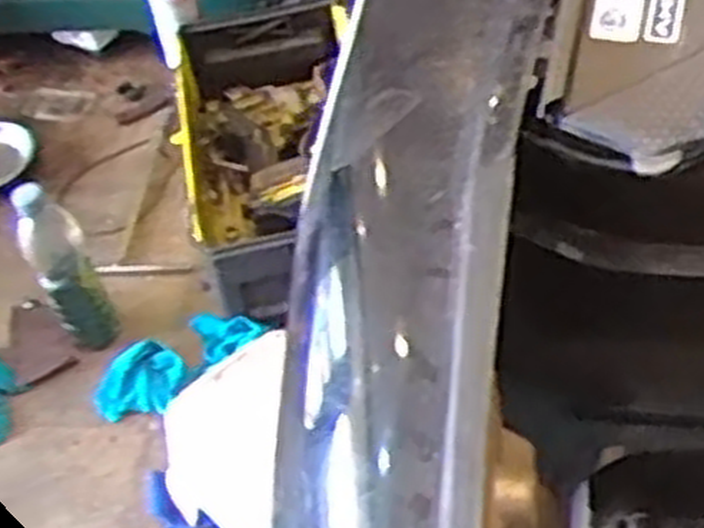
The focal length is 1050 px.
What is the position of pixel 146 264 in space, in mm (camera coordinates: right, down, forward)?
(-285, 0, 1460)

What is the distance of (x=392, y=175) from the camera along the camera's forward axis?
1.142 feet

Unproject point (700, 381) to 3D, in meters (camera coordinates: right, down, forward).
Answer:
(0.156, 0.052, 0.465)

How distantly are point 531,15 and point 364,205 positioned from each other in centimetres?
8.7

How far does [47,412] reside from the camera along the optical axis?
1300 mm

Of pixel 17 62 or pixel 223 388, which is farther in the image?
pixel 17 62

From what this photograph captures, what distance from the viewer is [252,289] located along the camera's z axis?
4.156 feet

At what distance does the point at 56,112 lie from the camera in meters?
1.893

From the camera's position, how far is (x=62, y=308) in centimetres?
130.4

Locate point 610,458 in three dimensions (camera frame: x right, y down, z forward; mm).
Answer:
(114, 86, 461)

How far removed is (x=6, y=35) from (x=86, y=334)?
37.52 inches

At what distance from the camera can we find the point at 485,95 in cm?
35.0

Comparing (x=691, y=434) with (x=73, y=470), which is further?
(x=73, y=470)

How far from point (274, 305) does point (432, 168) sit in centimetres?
96.3

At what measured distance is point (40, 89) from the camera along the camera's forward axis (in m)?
2.021

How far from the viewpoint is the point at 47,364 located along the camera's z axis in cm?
136.6

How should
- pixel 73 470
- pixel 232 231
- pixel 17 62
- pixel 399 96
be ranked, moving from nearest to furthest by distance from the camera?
pixel 399 96
pixel 73 470
pixel 232 231
pixel 17 62

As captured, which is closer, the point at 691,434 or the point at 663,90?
the point at 663,90

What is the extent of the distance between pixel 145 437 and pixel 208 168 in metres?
0.478

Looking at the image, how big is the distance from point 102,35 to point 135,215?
1.838ft

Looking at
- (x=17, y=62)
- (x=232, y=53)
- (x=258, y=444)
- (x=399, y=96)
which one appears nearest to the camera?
(x=399, y=96)

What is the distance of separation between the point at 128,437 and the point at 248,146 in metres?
0.496

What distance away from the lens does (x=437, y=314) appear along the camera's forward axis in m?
0.323
